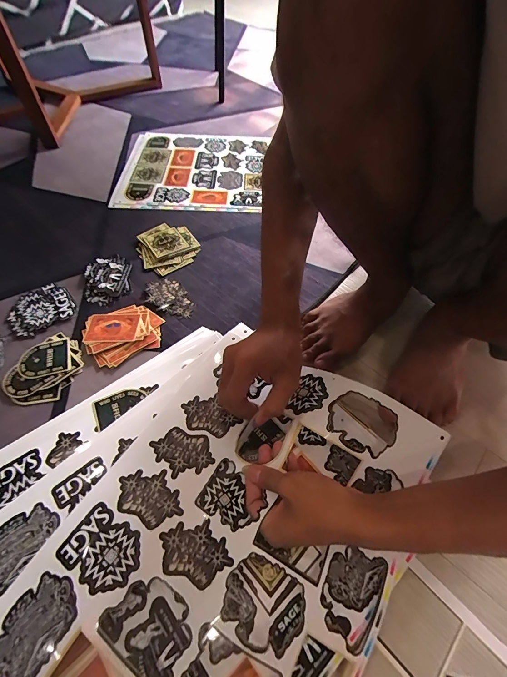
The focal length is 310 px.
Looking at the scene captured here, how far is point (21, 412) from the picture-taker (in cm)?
41.5

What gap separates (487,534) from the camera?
0.221 m

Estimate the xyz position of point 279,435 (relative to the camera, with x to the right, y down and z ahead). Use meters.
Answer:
(0.032, 0.122, 0.387)

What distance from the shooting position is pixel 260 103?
943 mm

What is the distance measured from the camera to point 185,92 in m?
0.999

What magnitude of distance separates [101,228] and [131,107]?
0.568 m

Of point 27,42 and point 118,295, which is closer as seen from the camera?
point 118,295

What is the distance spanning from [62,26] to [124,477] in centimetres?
171.3

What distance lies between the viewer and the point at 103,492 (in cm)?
33.6

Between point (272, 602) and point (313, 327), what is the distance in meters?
0.340

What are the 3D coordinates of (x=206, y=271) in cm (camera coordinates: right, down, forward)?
(-8.6, -12.2, 56.6)

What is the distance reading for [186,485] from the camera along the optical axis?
0.347 meters

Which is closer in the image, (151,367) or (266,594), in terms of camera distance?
(266,594)

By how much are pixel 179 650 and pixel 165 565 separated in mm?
66

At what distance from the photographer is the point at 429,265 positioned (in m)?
0.409

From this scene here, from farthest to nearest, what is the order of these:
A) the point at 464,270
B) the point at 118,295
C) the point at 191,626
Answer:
the point at 118,295
the point at 464,270
the point at 191,626

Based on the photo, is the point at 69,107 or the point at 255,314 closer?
the point at 255,314

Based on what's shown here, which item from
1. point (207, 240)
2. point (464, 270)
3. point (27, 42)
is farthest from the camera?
point (27, 42)

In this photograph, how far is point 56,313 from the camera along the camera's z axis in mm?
496

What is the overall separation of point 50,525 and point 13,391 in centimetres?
19.7

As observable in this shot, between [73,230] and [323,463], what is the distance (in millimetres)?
651

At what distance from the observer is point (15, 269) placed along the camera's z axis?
0.531 metres

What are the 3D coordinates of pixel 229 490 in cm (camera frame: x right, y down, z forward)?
(-2.7, 17.2, 35.0)
